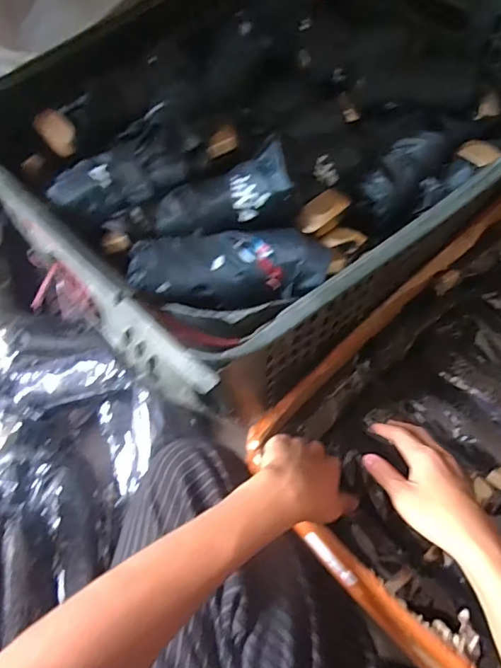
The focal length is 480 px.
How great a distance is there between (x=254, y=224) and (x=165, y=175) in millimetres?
85

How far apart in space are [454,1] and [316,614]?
69.0cm

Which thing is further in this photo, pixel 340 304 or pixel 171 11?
pixel 171 11

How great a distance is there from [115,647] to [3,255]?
52.8 centimetres

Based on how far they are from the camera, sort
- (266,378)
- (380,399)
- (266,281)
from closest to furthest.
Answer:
(266,281) < (266,378) < (380,399)

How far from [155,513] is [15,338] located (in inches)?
12.08

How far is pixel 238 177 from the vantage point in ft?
1.26

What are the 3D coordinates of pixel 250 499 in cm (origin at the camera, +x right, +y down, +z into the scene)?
(0.0, 12.6, 36.3)

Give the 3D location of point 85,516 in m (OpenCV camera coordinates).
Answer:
(-0.186, 0.206, 0.541)

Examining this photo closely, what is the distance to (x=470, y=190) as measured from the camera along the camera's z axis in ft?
1.35

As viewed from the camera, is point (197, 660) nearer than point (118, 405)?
Yes

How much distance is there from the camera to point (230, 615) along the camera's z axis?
43.5 centimetres

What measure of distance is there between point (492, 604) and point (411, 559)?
0.15 metres

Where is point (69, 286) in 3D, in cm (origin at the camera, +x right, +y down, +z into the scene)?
(-16.7, -4.4, 44.2)

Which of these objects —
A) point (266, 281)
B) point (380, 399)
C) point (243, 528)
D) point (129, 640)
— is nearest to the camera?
point (129, 640)

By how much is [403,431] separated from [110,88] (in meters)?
0.46

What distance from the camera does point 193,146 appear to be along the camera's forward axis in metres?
0.39

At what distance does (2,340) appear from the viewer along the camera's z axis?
0.62m

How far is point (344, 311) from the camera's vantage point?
0.47 m

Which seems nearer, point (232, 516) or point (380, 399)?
point (232, 516)

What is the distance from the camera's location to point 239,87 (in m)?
0.52

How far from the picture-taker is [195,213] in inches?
15.03

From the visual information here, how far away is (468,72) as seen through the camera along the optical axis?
21.34 inches
